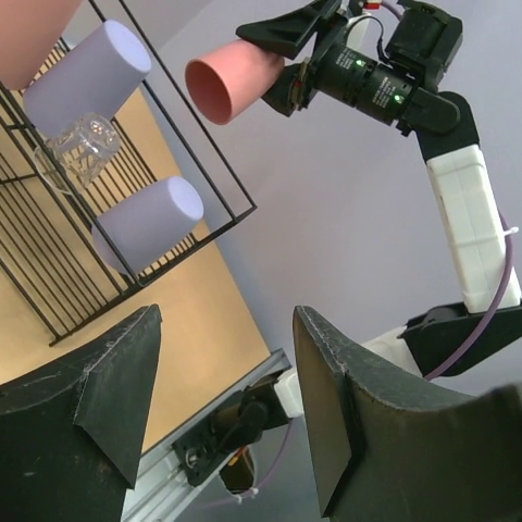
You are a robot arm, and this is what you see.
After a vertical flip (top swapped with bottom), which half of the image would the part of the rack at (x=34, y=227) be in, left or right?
left

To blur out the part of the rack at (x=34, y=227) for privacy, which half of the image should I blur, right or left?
left

